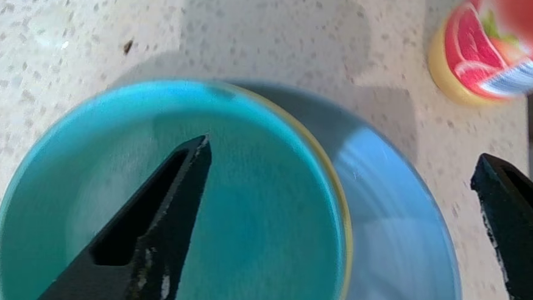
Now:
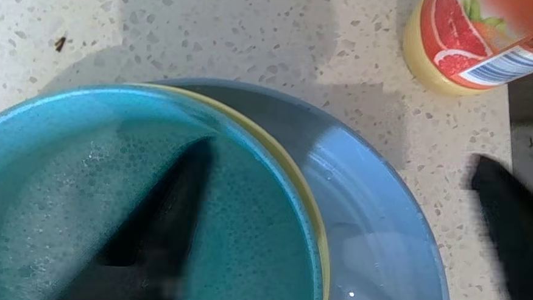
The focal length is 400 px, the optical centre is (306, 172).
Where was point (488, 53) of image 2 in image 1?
[503, 66]
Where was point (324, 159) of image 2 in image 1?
[351, 157]
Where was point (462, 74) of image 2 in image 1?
[480, 84]
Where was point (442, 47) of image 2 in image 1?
[462, 60]
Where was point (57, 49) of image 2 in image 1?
[125, 51]
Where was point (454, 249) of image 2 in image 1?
[469, 249]
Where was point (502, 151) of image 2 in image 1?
[520, 161]
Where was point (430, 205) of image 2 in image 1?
[448, 205]
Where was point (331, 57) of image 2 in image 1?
[361, 67]
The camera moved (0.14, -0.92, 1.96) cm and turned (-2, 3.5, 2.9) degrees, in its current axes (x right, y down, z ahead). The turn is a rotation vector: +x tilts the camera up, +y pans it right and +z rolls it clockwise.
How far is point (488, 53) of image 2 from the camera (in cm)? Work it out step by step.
Match in image 1: (503, 66)
Lens distortion: small
Without the rotation = (503, 66) rotated by (2, -3.5, -2.9) degrees = (470, 45)
Parallax in x = 470 - 488 = -18 px
Pixels from centre = 470 - 306 = 164 px
Depth = (focal length * move right - pixels from centre * move ahead) / parallax = (400 * 0.14 - 164 * 1.96) / (-18) = (56 - 321.44) / (-18) = -265.44 / (-18) = 14.7 cm
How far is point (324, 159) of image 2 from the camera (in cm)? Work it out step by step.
Match in image 1: (351, 157)
Lens distortion: small
Without the rotation = (351, 157) rotated by (2, -3.5, -2.9) degrees = (325, 141)
Parallax in y = 141 - 159 = -18 px
Pixels from centre = 141 - 172 = -31 px
Depth = (focal length * move down - pixels from centre * move ahead) / parallax = (400 * (-0.92) - (-31) * 1.96) / (-18) = (-368 - (-60.76)) / (-18) = -307.24 / (-18) = 17.1 cm
